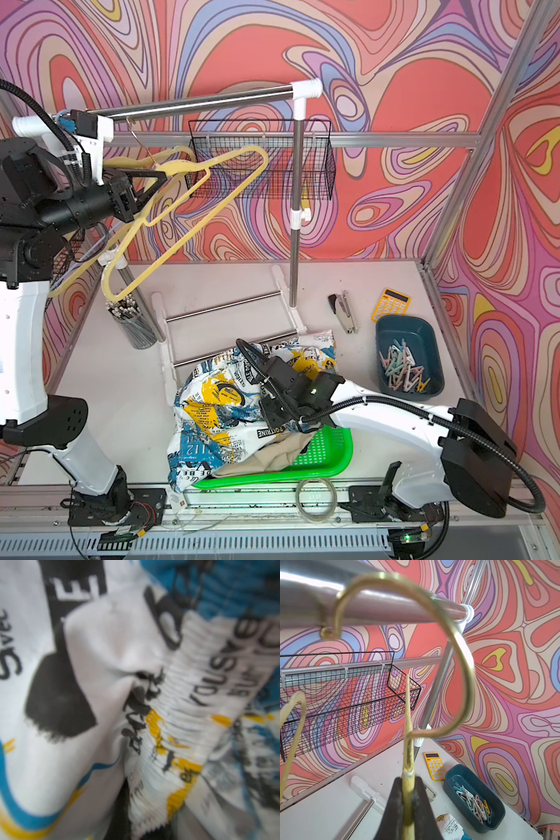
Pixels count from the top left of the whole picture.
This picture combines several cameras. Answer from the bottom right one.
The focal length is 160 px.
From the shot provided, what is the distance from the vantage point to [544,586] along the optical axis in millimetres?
599

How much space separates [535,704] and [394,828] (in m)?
0.784

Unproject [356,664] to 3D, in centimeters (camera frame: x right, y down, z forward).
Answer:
(-19.7, -10.1, 47.6)

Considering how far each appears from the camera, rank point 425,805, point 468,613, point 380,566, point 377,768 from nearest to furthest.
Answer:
point 425,805 < point 468,613 < point 380,566 < point 377,768

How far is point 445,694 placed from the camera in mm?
957

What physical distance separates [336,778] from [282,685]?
47.6 centimetres

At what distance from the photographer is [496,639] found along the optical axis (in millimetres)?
730

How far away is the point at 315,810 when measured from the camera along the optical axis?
1.749ft

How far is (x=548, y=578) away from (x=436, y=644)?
436 millimetres

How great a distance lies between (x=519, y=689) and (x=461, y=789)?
19.26 inches

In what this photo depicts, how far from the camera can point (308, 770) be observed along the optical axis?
0.556 metres

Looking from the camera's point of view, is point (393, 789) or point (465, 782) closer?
point (393, 789)

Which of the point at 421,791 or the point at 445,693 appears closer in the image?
the point at 421,791

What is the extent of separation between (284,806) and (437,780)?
60.8 centimetres

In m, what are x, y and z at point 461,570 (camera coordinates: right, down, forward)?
(0.165, -0.492, 0.658)

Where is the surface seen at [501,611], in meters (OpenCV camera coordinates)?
(0.335, -0.344, 0.696)

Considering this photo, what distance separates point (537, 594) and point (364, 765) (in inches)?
37.07

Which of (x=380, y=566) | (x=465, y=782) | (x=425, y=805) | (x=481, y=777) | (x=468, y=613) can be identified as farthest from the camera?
(x=481, y=777)

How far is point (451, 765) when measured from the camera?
886 mm

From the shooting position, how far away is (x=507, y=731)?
2.561 feet

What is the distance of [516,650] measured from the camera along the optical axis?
0.691 metres

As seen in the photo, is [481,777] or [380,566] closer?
[380,566]

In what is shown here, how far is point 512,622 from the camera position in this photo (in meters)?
0.680
